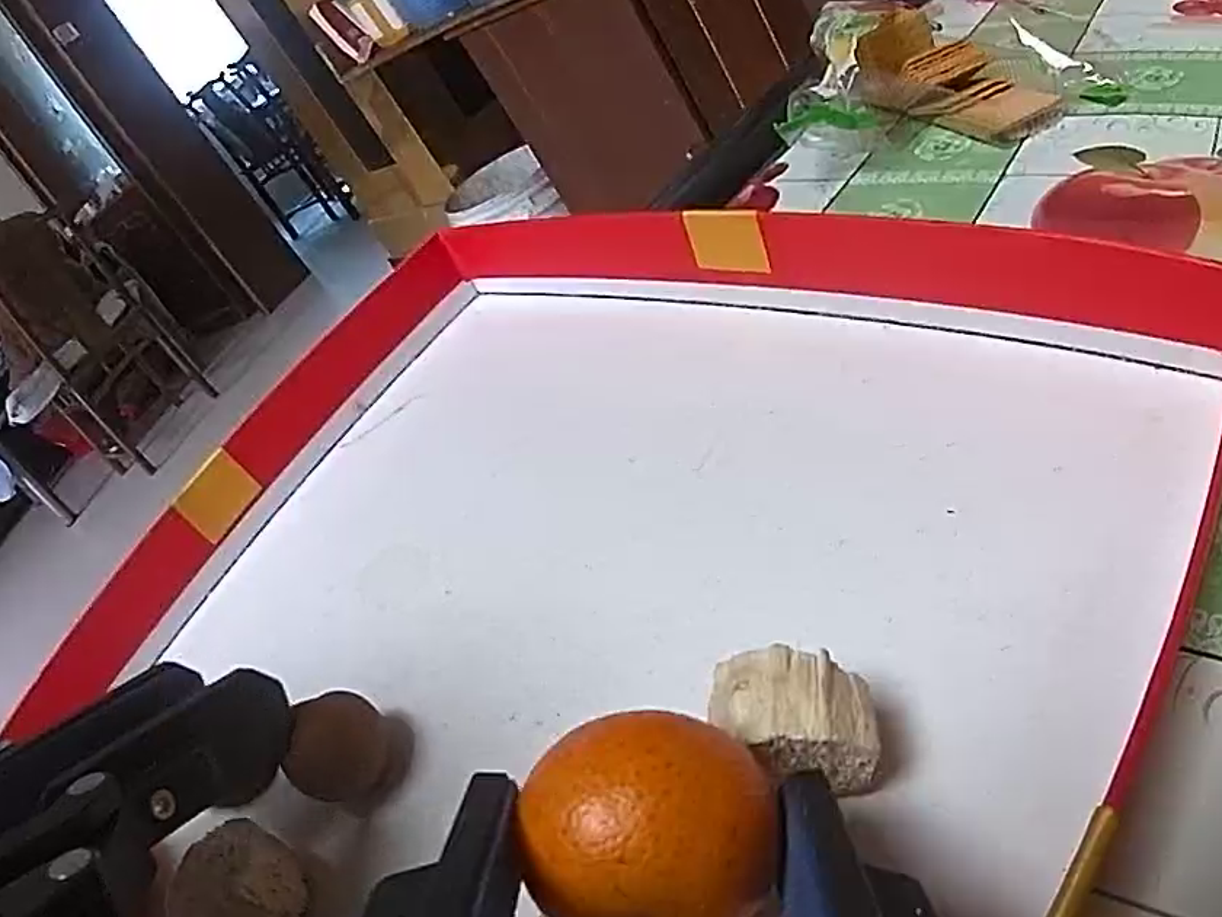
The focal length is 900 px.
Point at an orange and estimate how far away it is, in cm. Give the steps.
Location: (648, 821)
Endpoints: (518, 834), (777, 834)
Apparent size = 777 − 518 = 259 px
Physical size ≈ 3.2 cm
Depth = focal length × physical size ÷ apparent size = 900 × 3.2 ÷ 259 = 11.1 cm
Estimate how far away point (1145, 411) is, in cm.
15.8
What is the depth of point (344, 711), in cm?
17.5
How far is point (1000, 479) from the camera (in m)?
0.16
